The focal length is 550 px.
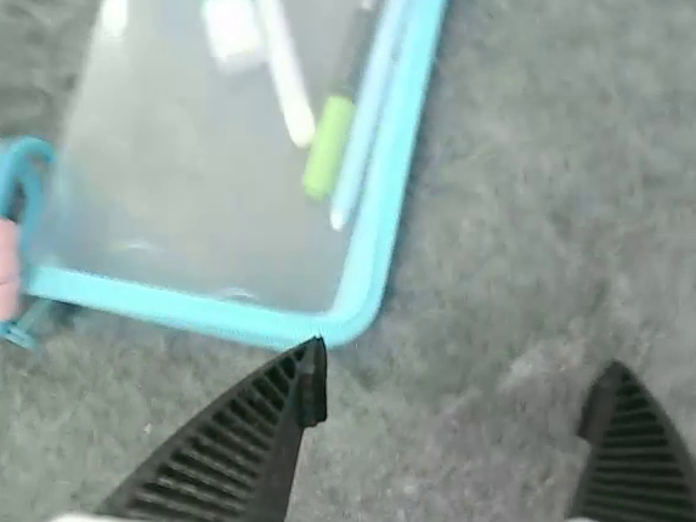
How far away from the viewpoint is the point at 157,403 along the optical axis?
0.21 meters

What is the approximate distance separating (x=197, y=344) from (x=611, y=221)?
0.18m

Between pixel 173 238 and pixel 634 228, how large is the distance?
7.63 inches

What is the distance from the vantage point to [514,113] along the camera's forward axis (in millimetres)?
238

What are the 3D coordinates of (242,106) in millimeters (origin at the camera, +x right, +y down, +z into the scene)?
(-43, -63, 226)

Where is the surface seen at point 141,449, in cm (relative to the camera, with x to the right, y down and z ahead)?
(-7.7, 7.1, 20.8)

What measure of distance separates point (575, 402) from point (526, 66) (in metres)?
0.14

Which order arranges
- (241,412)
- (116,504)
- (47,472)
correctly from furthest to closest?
(47,472), (241,412), (116,504)

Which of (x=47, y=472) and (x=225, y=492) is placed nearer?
(x=225, y=492)

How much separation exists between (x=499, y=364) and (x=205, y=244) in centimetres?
12.8

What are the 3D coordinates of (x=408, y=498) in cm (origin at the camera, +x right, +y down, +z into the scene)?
(2.4, 9.3, 21.6)

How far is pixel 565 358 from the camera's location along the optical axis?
0.750ft

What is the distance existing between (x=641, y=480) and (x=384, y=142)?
0.544 feet

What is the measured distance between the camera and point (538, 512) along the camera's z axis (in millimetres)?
220

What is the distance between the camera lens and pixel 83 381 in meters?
0.21

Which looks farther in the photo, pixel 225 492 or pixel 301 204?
pixel 301 204

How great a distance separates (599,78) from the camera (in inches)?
9.57

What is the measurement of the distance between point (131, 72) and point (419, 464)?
0.19 meters

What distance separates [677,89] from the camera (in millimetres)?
246

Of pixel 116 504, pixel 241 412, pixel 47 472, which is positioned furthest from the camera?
pixel 47 472

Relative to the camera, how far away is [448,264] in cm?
22.8

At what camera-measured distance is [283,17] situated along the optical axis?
231mm

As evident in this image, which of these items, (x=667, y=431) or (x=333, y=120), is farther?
(x=333, y=120)
